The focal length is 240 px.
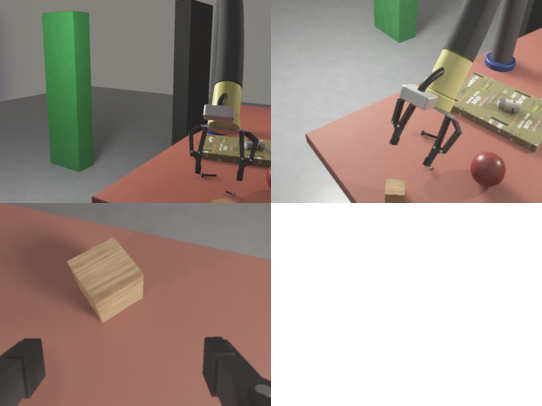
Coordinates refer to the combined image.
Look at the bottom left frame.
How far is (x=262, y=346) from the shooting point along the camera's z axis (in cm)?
16.5

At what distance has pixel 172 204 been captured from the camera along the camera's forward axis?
44.64 inches

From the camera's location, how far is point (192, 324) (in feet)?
0.564

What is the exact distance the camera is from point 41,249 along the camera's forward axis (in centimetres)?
19.9

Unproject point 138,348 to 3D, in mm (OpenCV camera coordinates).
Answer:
(2, 30, 166)

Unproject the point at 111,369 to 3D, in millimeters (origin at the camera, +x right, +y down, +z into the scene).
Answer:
(-15, 42, 160)

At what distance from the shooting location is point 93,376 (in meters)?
0.159

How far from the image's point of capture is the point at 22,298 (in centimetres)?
18.2

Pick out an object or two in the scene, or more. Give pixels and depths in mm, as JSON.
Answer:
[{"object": "block", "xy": [108, 278], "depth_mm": 147}]

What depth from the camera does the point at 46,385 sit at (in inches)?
6.19

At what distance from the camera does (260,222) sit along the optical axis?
108.5cm
